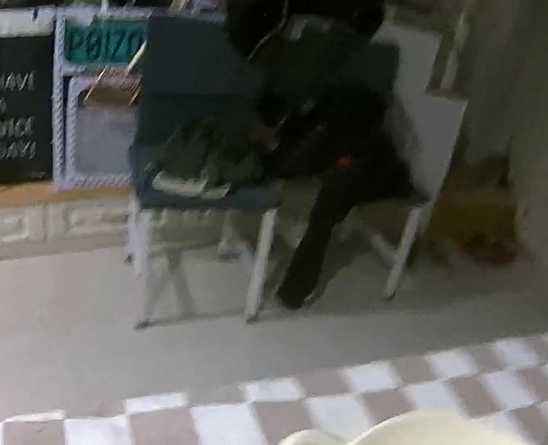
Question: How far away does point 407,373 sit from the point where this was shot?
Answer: 37.2 cm.

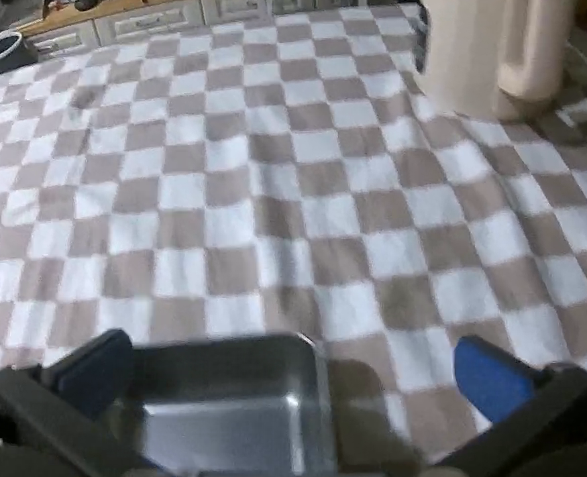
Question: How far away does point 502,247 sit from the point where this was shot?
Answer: 32.7 cm.

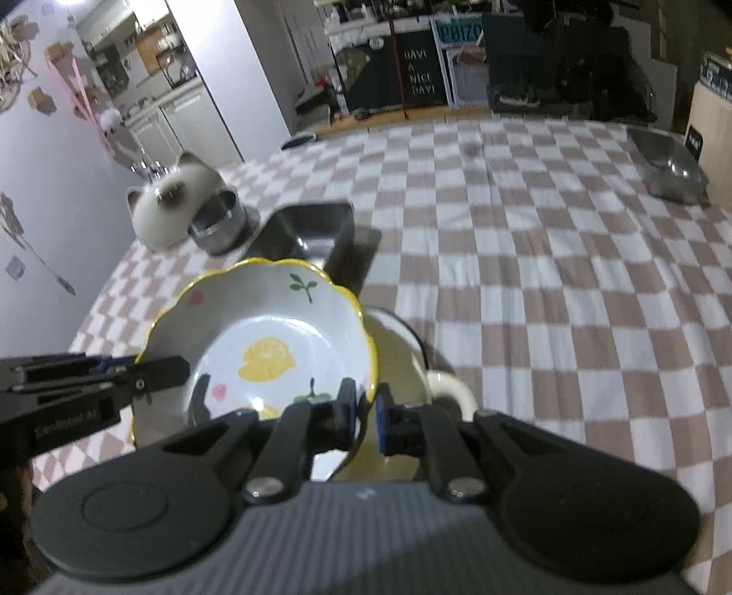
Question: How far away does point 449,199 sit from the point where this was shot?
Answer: 39.2 cm.

